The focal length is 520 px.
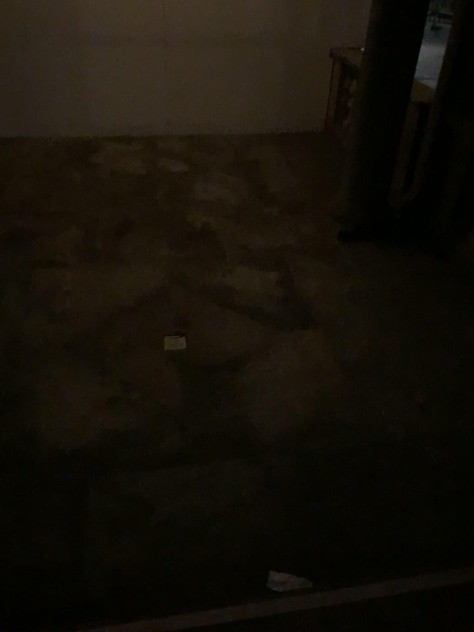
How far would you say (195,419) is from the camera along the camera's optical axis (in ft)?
9.34

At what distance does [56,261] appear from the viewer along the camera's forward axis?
4133mm

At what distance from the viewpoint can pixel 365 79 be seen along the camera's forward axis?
396 centimetres

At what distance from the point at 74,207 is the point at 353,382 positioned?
3.22 meters

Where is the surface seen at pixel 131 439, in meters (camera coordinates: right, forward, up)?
(-0.55, 2.71, -0.68)

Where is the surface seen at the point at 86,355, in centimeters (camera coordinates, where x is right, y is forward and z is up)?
(-93, 323, -29)

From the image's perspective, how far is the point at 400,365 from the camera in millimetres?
3271

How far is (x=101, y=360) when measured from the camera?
3205mm

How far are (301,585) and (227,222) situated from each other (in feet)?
11.1

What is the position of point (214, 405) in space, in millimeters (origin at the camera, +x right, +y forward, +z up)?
(-120, 2943, -540)

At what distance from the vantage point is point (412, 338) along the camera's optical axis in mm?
3486

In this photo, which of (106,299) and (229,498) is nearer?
(229,498)

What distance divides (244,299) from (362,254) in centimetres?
125

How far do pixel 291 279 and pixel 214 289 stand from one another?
0.61 metres

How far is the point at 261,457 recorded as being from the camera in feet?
8.71

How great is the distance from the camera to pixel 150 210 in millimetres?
4988

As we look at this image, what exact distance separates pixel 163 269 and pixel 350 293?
57.7 inches

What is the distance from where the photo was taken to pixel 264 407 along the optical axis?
2.94 metres

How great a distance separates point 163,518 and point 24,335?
1639 mm
